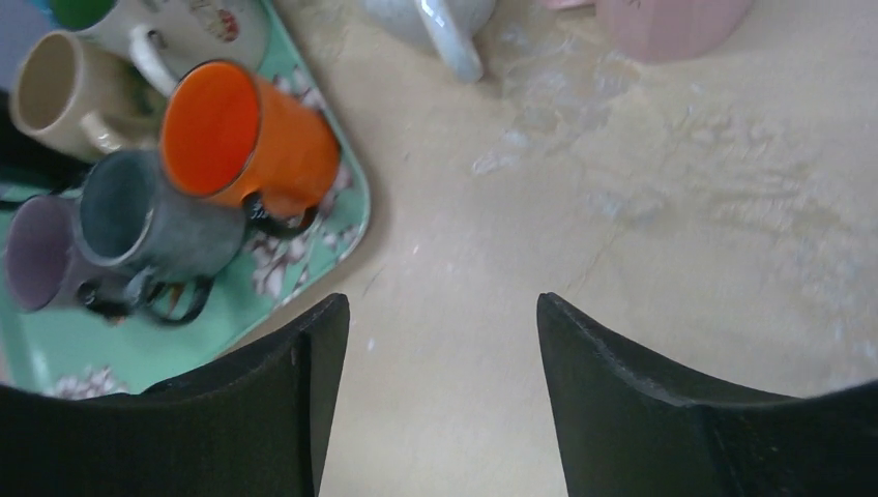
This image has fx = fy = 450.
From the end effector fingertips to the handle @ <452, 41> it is 17.0 cm.
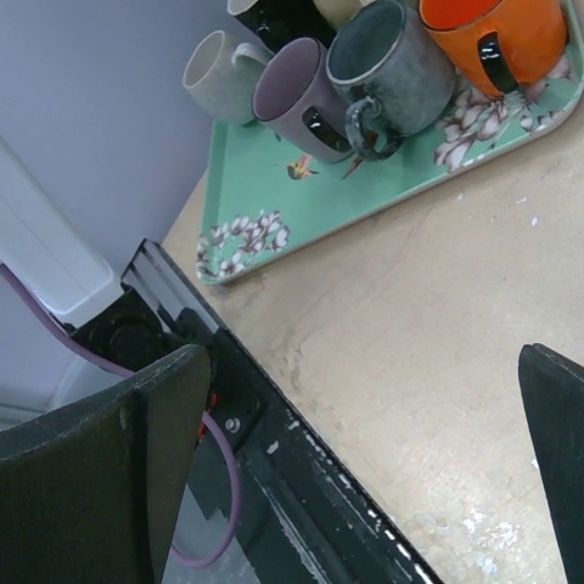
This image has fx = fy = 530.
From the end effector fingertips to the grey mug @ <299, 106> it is 35.9 cm.
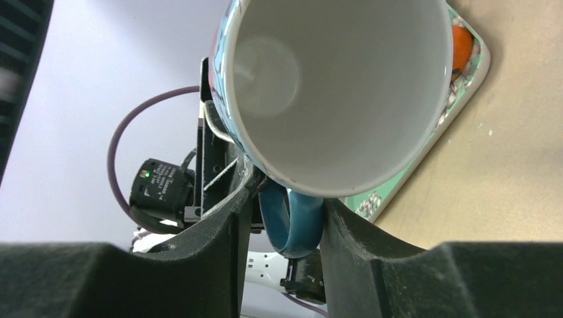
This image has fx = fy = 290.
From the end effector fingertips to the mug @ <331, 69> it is 6.5 cm.
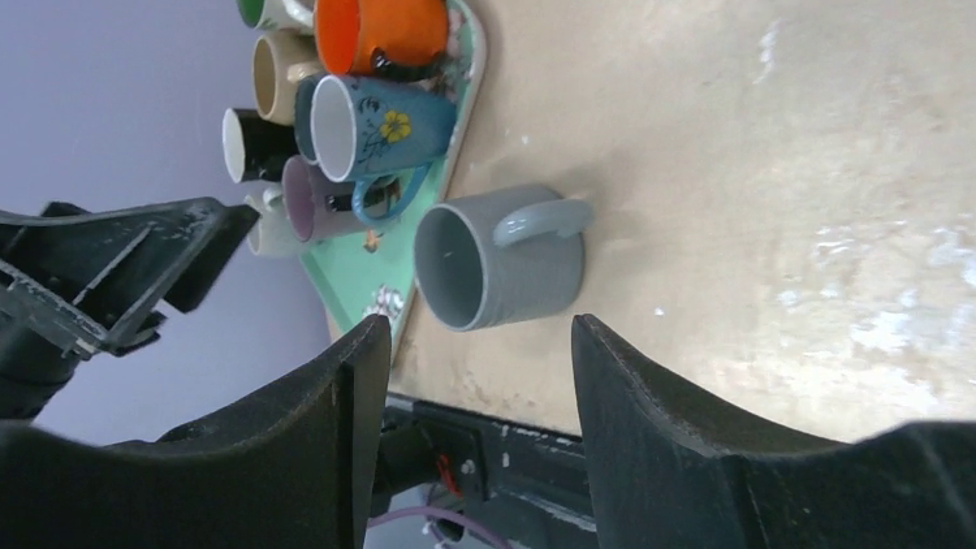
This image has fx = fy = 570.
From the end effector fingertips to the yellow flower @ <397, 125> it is 31.8 cm.
